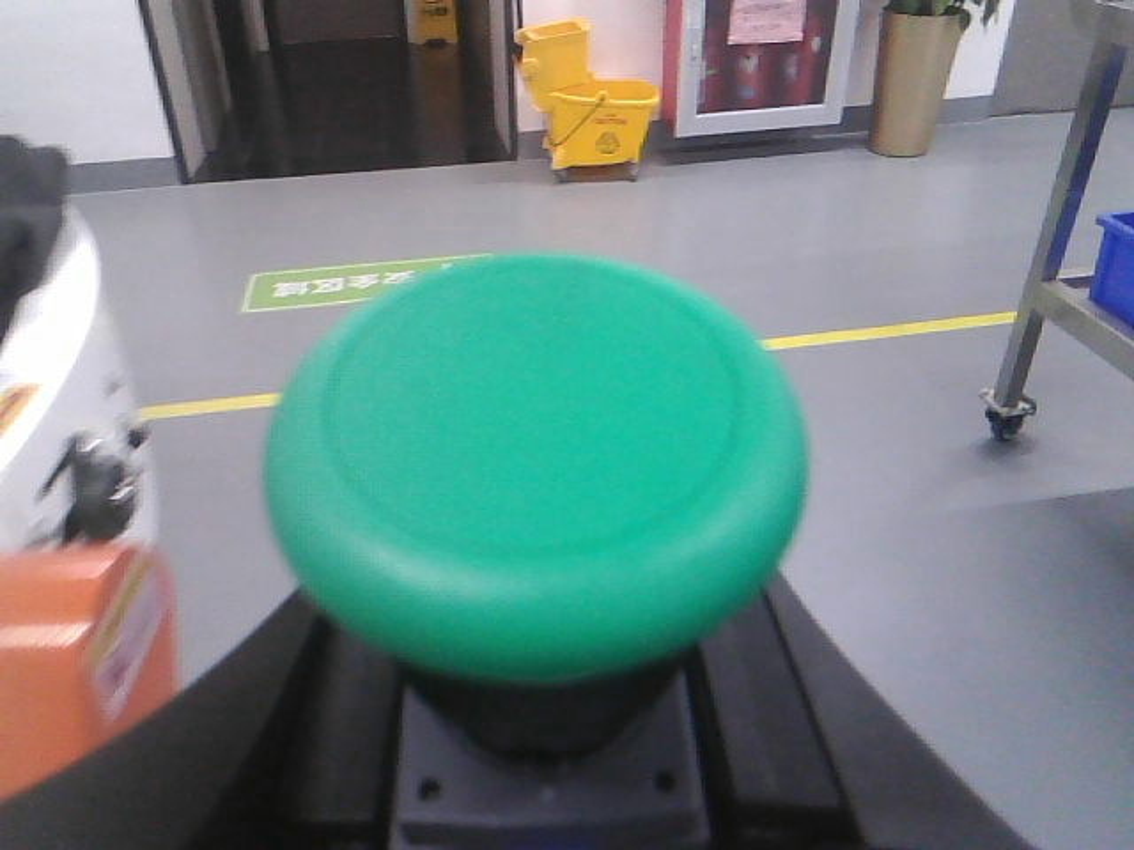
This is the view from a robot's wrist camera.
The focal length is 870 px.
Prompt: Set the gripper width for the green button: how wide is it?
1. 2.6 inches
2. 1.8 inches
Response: 2

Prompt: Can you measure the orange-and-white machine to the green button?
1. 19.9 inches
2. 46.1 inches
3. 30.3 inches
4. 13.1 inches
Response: 1

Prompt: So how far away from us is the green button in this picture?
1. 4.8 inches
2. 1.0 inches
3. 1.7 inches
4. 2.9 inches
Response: 4

